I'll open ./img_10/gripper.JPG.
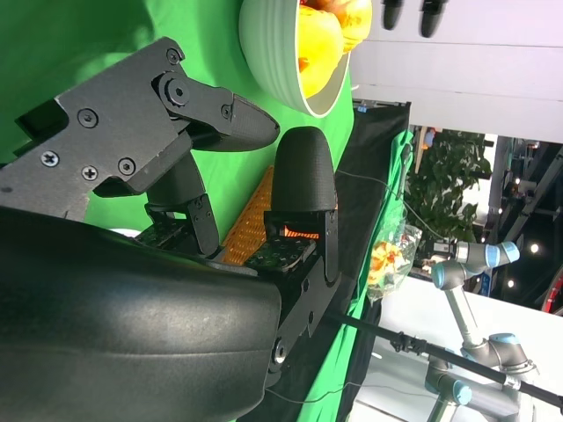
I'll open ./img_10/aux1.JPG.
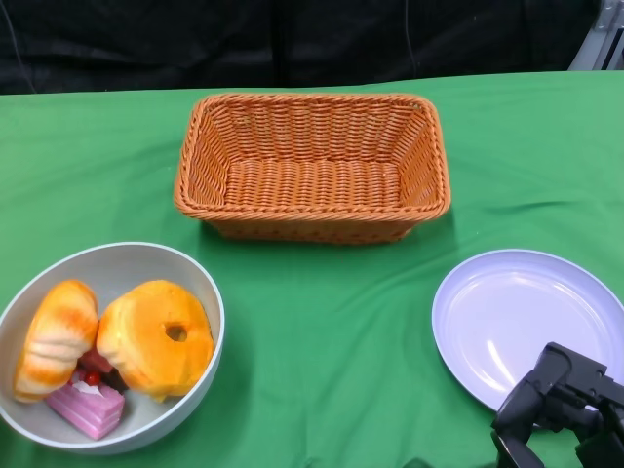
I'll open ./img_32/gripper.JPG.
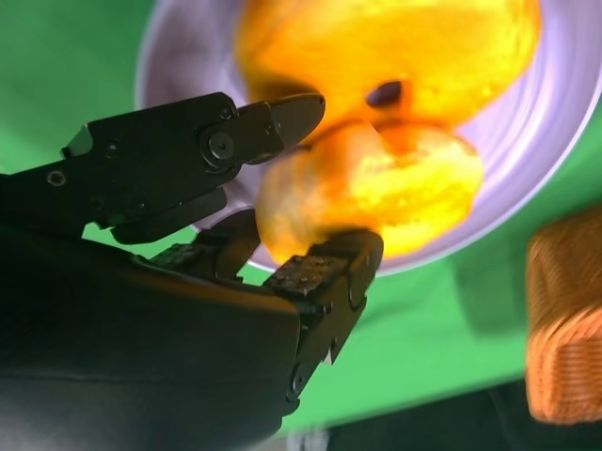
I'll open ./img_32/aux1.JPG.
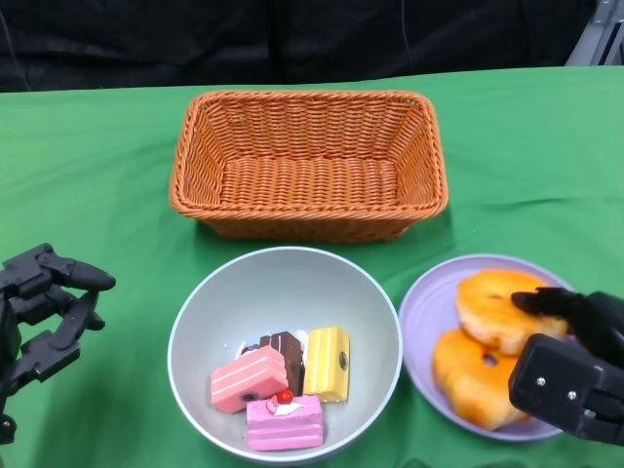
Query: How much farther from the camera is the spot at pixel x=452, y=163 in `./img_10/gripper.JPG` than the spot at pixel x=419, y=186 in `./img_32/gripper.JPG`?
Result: 4.30 metres
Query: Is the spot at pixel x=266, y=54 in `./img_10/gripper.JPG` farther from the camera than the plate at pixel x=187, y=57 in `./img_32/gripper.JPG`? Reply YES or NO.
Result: YES
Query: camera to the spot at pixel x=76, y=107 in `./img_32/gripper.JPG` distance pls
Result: 0.16 metres
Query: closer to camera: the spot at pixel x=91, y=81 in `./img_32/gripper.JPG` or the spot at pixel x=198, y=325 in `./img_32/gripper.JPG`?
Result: the spot at pixel x=198, y=325 in `./img_32/gripper.JPG`
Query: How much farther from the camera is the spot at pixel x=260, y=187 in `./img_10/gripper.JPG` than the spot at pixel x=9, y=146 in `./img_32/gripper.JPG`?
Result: 0.34 metres
